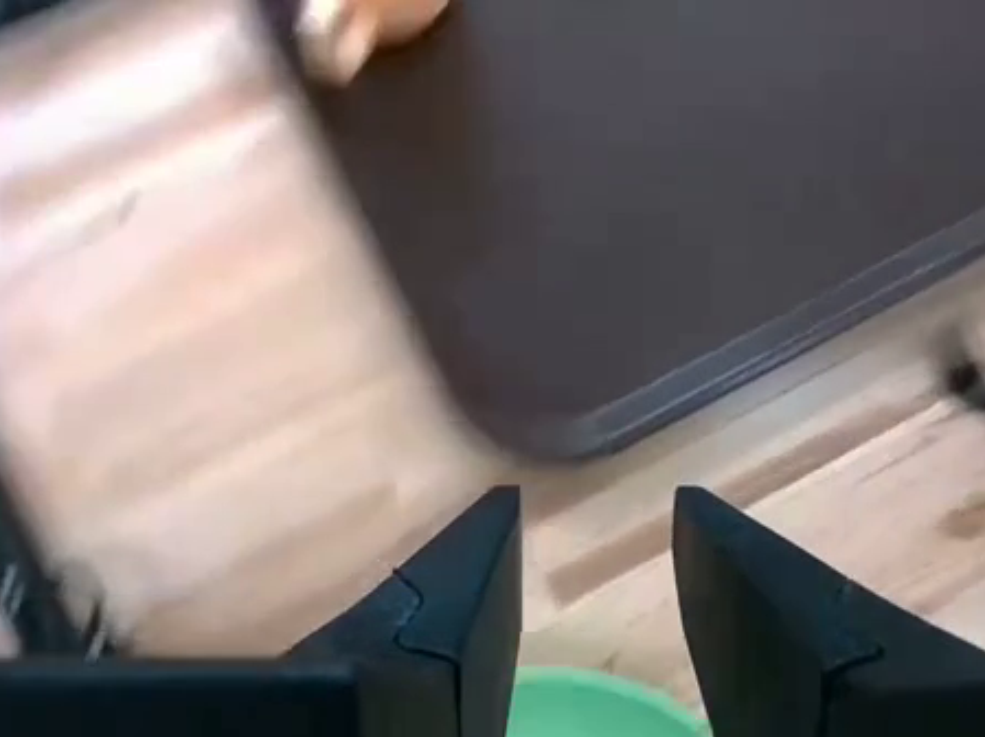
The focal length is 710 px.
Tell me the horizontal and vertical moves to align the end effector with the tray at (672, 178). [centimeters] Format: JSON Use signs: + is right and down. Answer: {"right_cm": 5.9, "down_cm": -3.8}
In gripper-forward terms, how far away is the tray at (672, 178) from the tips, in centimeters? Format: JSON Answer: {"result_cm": 31.1}
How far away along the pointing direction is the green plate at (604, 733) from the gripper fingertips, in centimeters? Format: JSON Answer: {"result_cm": 17.7}
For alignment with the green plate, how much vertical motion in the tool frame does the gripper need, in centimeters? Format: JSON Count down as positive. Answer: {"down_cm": 21.9}
